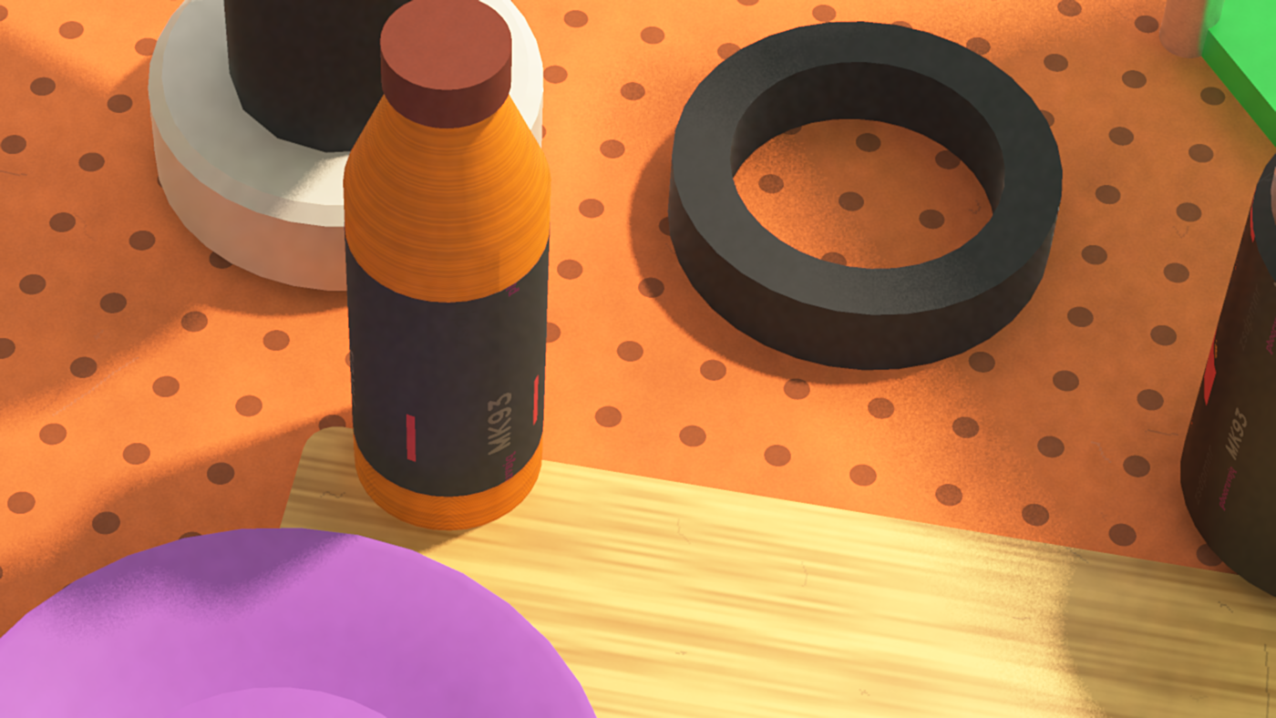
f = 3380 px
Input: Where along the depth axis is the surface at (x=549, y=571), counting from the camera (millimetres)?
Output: approximately 870 millimeters
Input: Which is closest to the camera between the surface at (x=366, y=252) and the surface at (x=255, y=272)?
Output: the surface at (x=366, y=252)
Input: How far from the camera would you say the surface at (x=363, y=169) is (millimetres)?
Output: approximately 793 millimeters
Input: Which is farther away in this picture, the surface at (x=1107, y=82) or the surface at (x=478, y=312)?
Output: the surface at (x=1107, y=82)
